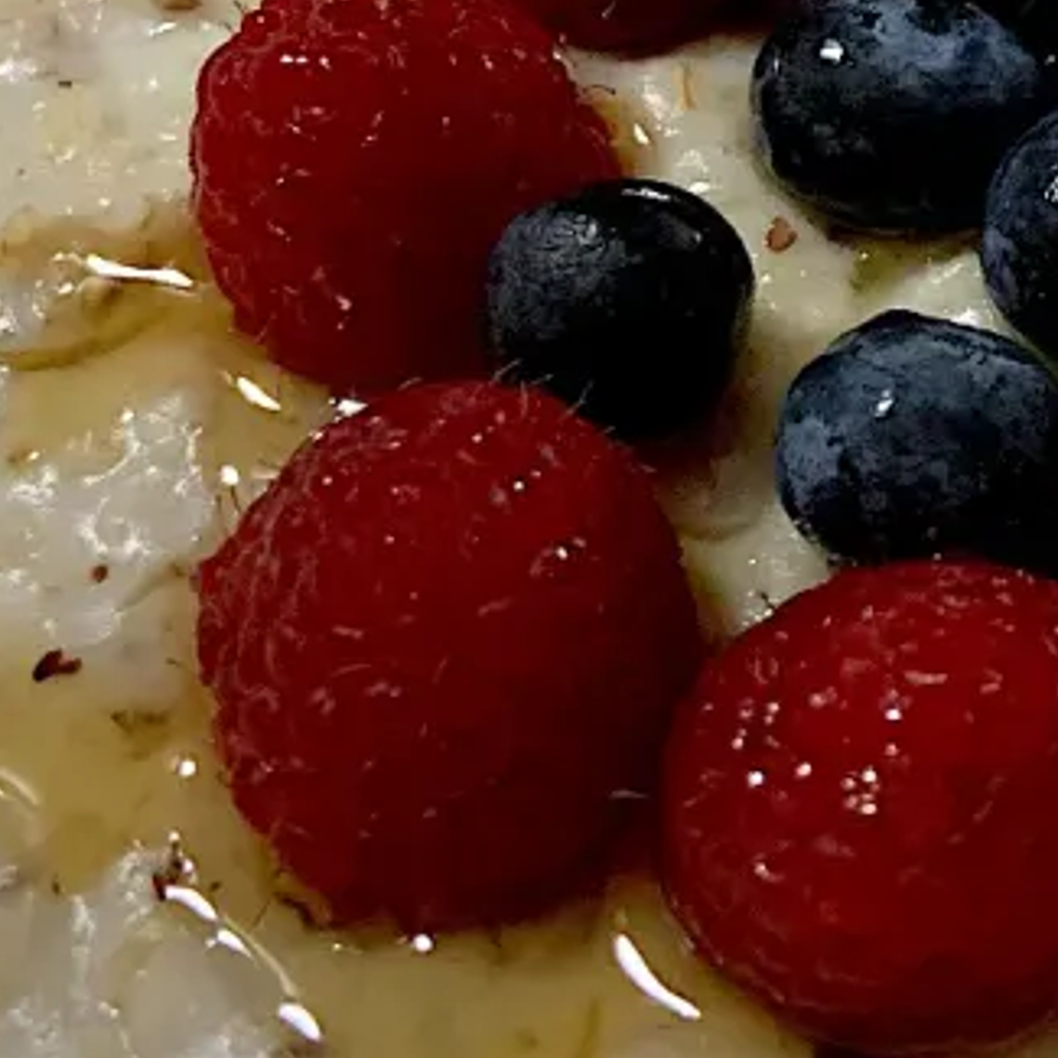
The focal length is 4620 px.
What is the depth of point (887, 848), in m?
0.19
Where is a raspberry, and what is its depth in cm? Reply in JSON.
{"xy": [447, 655], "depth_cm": 20.1}
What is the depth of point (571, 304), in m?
0.22
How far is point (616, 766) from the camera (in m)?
0.21
